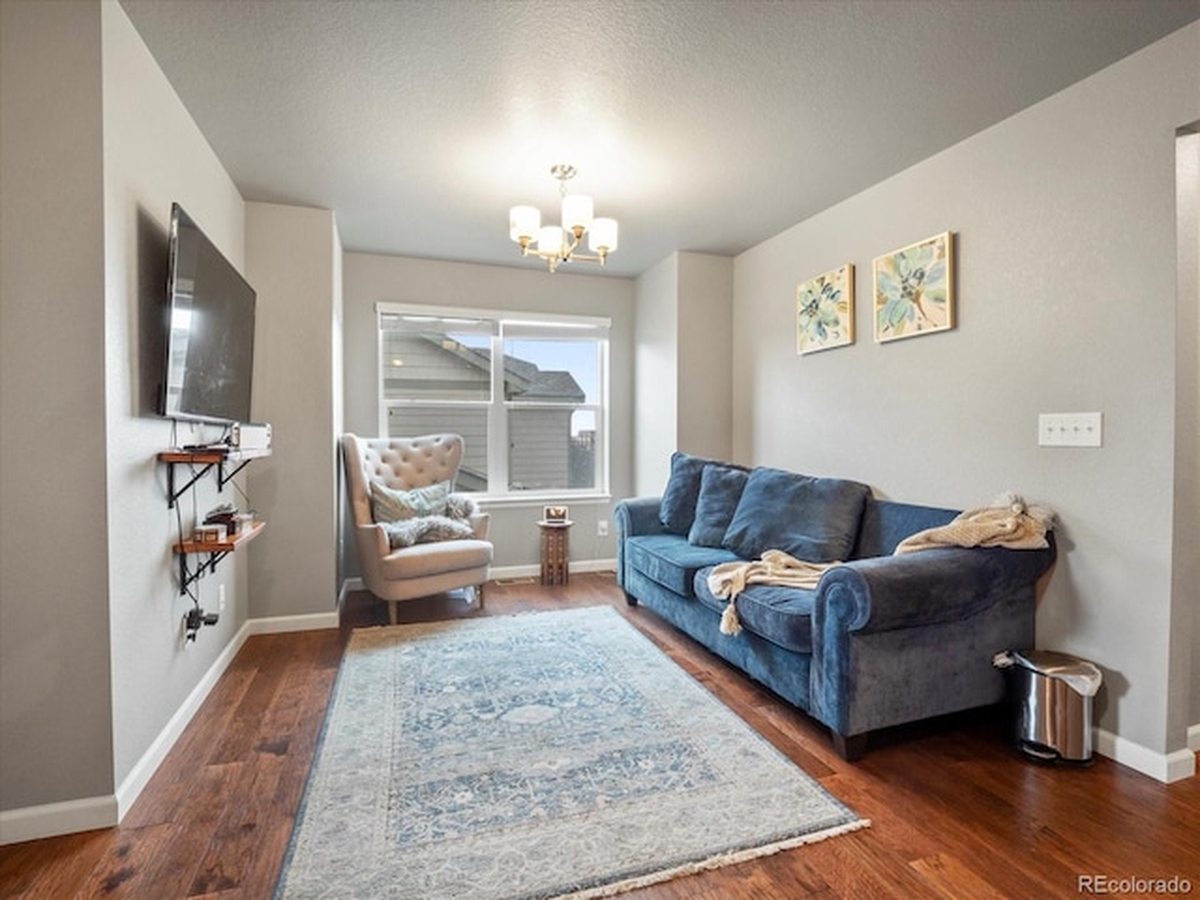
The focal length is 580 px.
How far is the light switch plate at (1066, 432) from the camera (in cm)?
217.7
